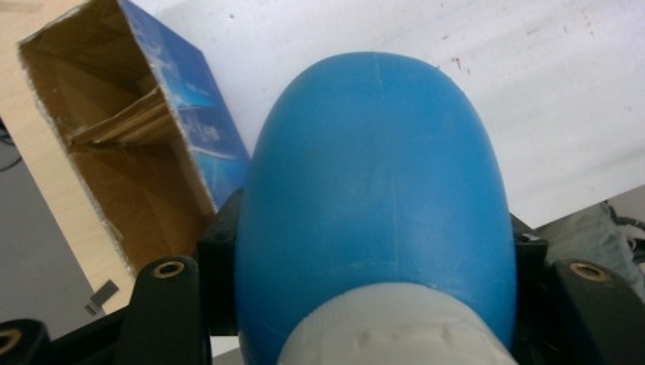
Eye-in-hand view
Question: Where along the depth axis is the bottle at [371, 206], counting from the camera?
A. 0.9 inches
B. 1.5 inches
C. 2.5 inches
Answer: C. 2.5 inches

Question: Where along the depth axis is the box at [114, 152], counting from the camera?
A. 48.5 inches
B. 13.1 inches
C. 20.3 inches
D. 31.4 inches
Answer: B. 13.1 inches

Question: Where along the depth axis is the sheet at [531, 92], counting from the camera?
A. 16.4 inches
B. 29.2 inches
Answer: A. 16.4 inches

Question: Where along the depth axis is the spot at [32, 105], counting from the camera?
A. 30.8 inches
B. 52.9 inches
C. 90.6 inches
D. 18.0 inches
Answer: D. 18.0 inches

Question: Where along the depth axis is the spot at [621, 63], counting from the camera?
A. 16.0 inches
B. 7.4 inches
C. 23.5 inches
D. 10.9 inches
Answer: A. 16.0 inches

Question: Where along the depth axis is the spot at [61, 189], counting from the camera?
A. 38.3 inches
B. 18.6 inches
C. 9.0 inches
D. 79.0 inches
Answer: B. 18.6 inches

